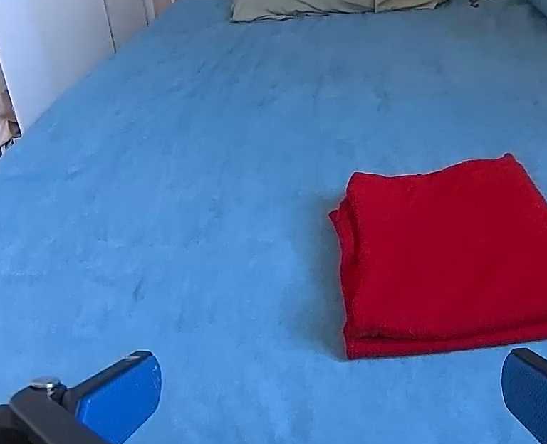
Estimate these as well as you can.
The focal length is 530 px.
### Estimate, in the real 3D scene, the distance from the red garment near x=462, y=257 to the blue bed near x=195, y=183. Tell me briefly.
About 0.374 meters, straight-line.

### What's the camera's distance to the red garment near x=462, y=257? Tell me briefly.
0.483 meters, roughly.

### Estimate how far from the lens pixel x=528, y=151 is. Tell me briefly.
0.660 meters or so.

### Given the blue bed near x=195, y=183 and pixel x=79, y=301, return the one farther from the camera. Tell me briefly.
The blue bed near x=195, y=183 sits farther back.

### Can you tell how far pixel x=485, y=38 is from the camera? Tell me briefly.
Roughly 1.102 meters.

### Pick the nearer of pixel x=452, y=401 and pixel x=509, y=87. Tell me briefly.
Pixel x=452, y=401 is nearer.

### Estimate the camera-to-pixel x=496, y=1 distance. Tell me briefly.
Pixel x=496, y=1 sits about 1.368 meters away.

